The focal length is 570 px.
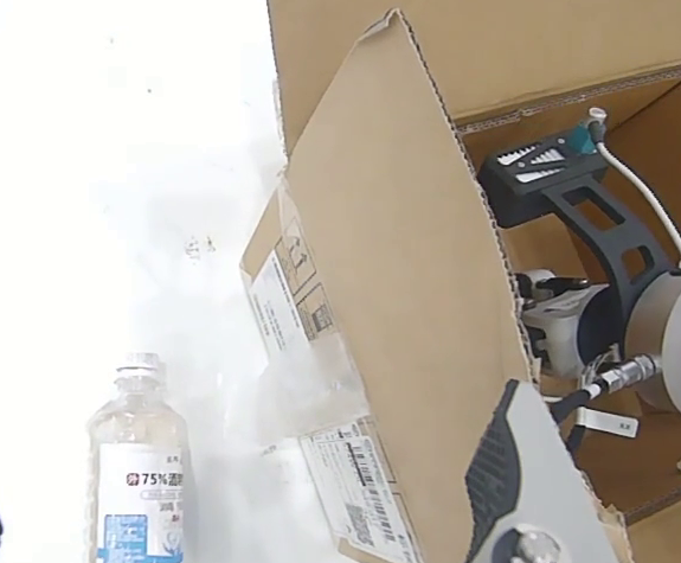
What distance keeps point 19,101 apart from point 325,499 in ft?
1.292

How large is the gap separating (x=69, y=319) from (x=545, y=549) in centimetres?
38.3

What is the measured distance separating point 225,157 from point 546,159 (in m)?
0.244

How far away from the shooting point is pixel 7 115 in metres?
0.421

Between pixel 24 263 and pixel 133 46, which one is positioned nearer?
pixel 24 263

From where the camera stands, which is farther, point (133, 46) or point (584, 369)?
point (133, 46)

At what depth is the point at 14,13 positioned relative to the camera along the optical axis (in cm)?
44.7

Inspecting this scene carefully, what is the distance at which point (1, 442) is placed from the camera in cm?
35.0

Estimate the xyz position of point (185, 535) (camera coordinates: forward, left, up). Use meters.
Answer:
(0.377, 0.109, -0.182)

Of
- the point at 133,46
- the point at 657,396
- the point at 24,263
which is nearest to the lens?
the point at 657,396

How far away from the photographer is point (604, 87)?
14.88 inches

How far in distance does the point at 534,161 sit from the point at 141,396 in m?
0.288

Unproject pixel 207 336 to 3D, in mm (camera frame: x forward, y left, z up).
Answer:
(426, 101, -41)

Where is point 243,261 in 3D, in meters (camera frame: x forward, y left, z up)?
(0.433, 0.073, 0.016)

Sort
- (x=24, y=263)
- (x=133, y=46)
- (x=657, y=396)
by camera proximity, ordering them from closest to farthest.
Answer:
1. (x=657, y=396)
2. (x=24, y=263)
3. (x=133, y=46)

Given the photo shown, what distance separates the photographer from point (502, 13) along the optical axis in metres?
0.318

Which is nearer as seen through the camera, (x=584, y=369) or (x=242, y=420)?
(x=584, y=369)

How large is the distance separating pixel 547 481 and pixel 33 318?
15.02 inches

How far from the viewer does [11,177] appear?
0.409 meters

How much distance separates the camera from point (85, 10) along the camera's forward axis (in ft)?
1.540

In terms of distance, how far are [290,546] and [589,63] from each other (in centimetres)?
36.0

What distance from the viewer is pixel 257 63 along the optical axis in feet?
1.678

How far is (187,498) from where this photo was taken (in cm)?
38.5
